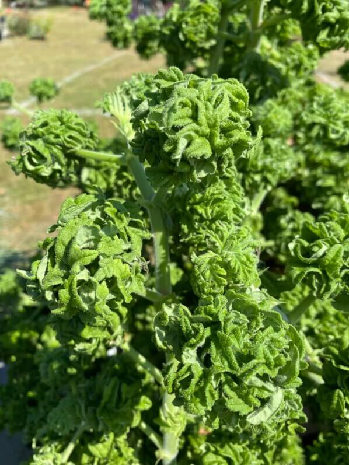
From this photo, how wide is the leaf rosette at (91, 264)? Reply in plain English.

A gripper closing on the leaf rosette at (91, 264) needs an opening of about 0.069 m.

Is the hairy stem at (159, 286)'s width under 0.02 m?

Yes

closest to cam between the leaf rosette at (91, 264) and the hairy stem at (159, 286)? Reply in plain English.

Of the leaf rosette at (91, 264) and the hairy stem at (159, 286), nearest the camera position is the leaf rosette.

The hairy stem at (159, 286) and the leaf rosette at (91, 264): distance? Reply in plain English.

The Euclidean distance from the hairy stem at (159, 286) to the leaf rosette at (91, 264) measures 0.093 m.

